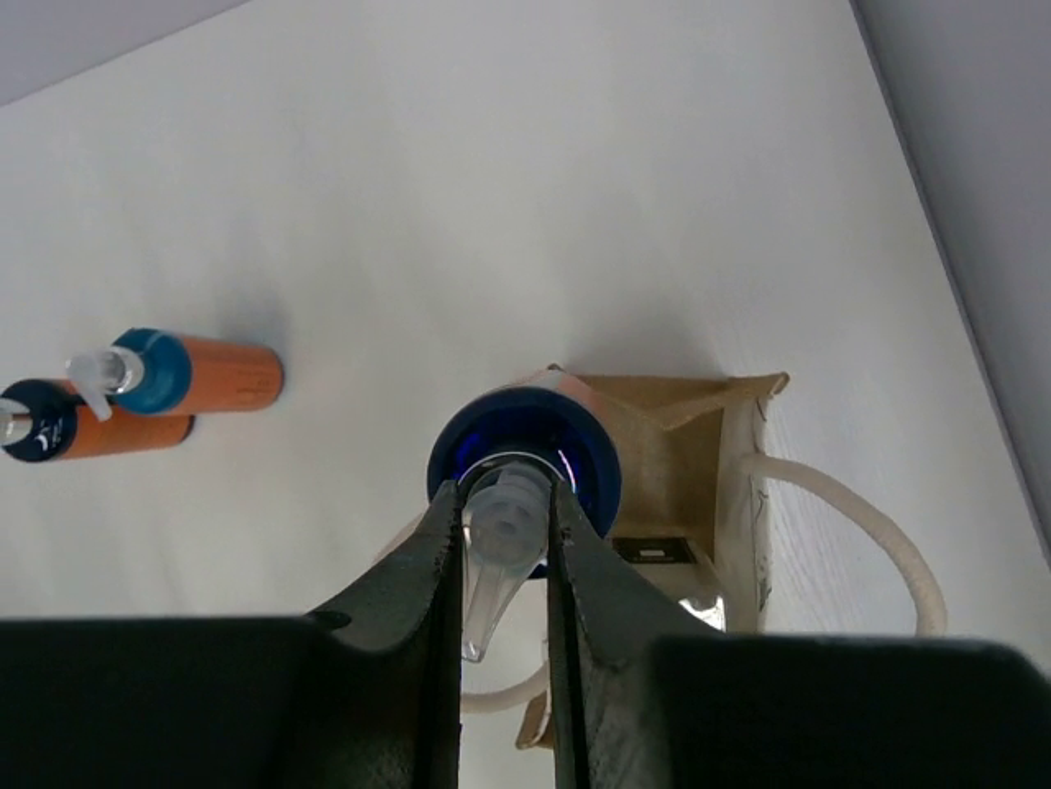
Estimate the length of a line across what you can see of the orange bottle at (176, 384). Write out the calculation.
Actual size ≈ 5.0 cm
Endpoints: (173, 335), (178, 413)
Size in the image = √((178 − 173)² + (413 − 335)²) = 78 px
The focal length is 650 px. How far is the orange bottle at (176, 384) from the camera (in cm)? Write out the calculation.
Distance from the camera = focal length × actual size ÷ size in the image = 650 × 5.0 ÷ 78 = 41.7 cm
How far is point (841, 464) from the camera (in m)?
0.480
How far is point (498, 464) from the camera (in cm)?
15.8
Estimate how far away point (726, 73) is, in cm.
48.6
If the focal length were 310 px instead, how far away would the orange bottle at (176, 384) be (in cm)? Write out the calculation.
Distance from the camera = focal length × actual size ÷ size in the image = 310 × 5.0 ÷ 78 = 19.9 cm
